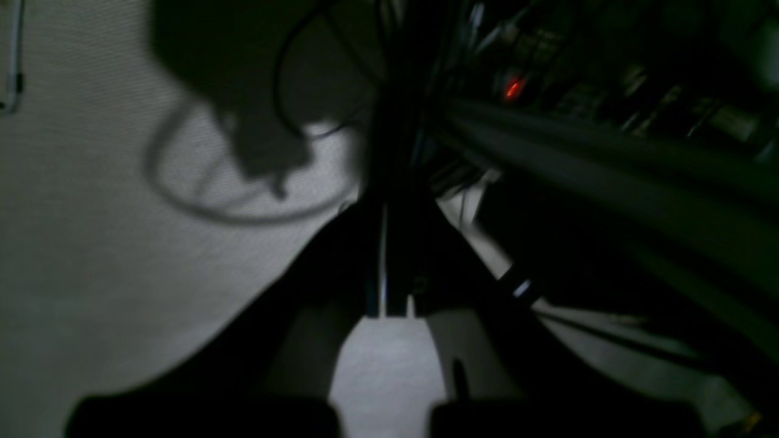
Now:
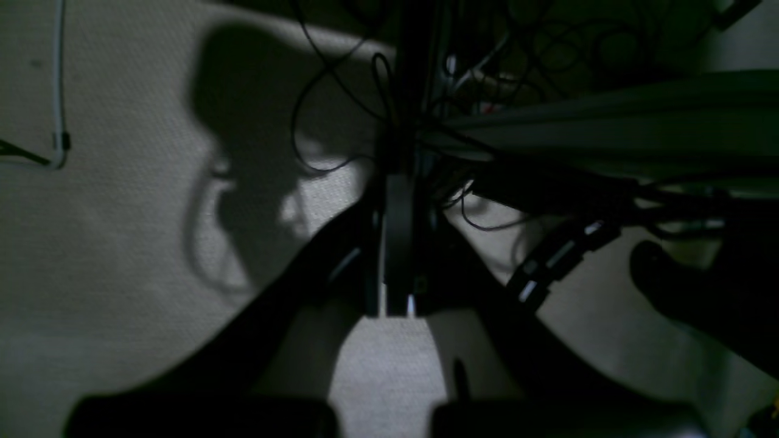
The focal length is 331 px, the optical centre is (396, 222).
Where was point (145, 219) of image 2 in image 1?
[101, 175]
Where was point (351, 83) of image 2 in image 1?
[351, 31]
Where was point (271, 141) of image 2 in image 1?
[248, 96]
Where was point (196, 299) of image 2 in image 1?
[163, 266]
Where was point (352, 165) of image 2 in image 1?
[344, 132]
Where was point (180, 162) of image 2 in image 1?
[138, 112]
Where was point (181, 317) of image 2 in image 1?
[146, 283]
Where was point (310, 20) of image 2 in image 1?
out of view
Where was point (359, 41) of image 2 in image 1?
out of view
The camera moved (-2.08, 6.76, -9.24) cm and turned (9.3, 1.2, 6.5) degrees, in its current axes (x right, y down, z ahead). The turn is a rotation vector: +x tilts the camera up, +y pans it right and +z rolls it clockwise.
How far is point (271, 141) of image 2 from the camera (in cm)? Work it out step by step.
Same point in image 1: (248, 96)
Lens distortion: small
Without the rotation = (248, 96) rotated by (-9.3, -1.2, -6.5) degrees = (236, 170)
Shift in x = 236 − 271 = -35 px
Pixels from centre = 236 − 396 = -160 px
Depth = (focal length × move right − pixels from centre × move ahead) / shift = (331 × (-2.08) − (-160) × (-9.24)) / (-35) = (-688.48 − 1478.4) / (-35) = -2166.88 / (-35) = 61.9 cm
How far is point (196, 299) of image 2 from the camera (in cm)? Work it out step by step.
Same point in image 1: (163, 266)
Lens distortion: small
Without the rotation = (163, 266) rotated by (-9.3, -1.2, -6.5) degrees = (152, 352)
Shift in y = 352 − 299 = 53 px
Pixels from centre = 352 − 222 = 130 px
Depth = (focal length × move down − pixels from centre × move ahead) / shift = (331 × 6.76 − 130 × (-9.24)) / 53 = (2237.56 − (-1201.2)) / 53 = 3438.76 / 53 = 64.9 cm
